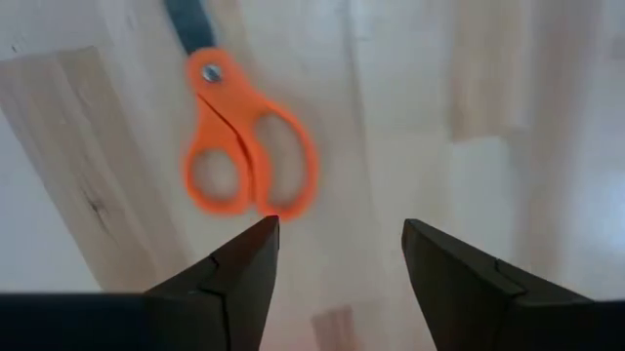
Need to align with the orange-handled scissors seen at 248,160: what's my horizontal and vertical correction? Left: 0.037 m; up: 0.016 m.
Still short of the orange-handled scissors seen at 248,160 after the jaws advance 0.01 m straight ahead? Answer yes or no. Yes.
